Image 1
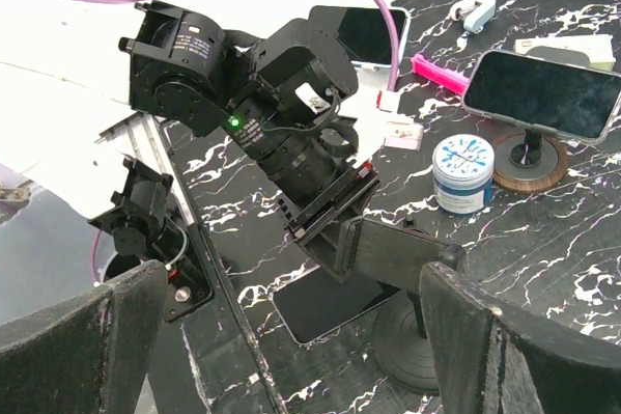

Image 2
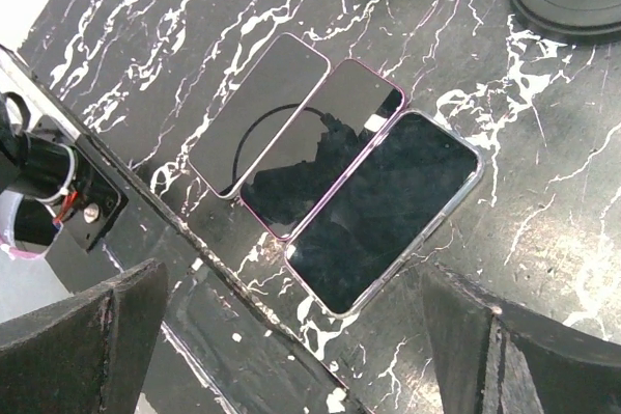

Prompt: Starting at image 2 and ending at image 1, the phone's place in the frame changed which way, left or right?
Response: Right.

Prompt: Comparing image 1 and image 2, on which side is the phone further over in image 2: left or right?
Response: Left.

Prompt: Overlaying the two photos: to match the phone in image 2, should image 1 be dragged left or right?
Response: Left.

